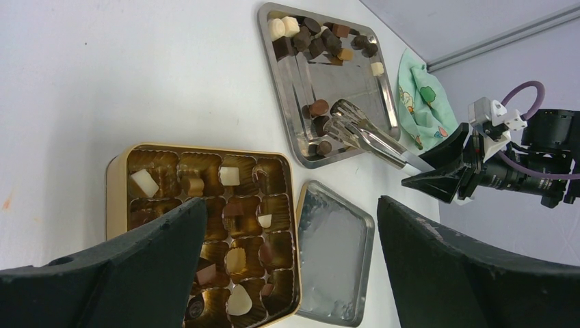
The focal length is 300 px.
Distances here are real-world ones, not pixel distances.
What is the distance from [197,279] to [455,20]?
83.9 cm

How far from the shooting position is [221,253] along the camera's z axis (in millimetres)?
286

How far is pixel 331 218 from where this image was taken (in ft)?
1.54

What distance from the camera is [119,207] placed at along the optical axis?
235mm

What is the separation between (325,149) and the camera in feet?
1.53

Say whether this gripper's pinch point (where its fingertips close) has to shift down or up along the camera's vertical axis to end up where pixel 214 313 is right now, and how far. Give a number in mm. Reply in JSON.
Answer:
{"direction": "down", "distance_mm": 123}

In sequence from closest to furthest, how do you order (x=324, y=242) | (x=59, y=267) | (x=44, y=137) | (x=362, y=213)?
(x=59, y=267) → (x=44, y=137) → (x=324, y=242) → (x=362, y=213)

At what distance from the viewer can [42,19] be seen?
0.25 meters

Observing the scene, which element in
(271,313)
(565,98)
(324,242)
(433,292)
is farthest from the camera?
(565,98)

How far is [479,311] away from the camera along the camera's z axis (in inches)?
2.63

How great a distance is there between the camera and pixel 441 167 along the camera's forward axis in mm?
444

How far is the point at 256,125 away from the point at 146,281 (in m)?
0.32

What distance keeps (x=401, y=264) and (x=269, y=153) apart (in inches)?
9.24

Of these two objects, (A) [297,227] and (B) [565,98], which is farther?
(B) [565,98]

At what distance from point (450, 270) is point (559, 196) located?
450 mm

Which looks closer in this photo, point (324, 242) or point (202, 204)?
point (202, 204)

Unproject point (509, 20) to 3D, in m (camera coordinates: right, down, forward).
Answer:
(0.547, -0.370, 0.746)

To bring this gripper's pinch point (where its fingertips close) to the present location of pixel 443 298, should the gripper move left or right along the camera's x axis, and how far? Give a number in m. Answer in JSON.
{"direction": "right", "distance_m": 0.044}

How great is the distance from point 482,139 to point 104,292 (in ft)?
1.51

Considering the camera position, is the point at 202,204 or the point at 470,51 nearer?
the point at 202,204

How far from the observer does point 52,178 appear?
0.24 metres

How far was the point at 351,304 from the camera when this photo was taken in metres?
0.47

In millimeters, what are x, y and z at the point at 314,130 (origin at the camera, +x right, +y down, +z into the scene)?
(33, -55, 478)

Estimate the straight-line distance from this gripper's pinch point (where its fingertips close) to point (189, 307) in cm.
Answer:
19.2

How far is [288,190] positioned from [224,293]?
130mm

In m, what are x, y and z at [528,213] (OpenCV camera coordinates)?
(0.571, 0.119, 0.714)

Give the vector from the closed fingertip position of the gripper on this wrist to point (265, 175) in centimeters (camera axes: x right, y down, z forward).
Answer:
(-3.2, -0.7, 19.5)
